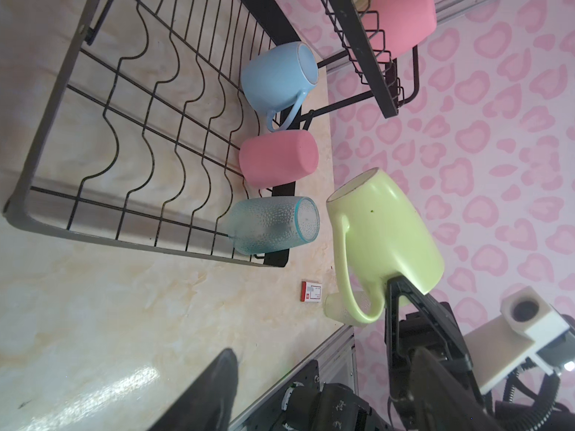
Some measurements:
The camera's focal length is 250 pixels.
If the gripper fingers can only open to 0.05 meters, is the teal tumbler near x=272, y=224 too wide to fit between them?
Answer:
Yes
What is the camera-frame offset (left/right, up/down, forward/back) of the pink tumbler near x=278, y=158 relative to the teal tumbler near x=272, y=224?
Answer:
0.001 meters right, then 0.088 meters up, then 0.033 meters forward
Assuming the pink tumbler near x=278, y=158 stays put, should the pale yellow-green mug near x=384, y=237 be carried down or up in the picture to reach it?
Answer:
Up
does moving the light blue mug near x=281, y=78 to the pale yellow-green mug near x=384, y=237 mean bringing it closer to the camera or farther from the camera?
Answer:
Closer
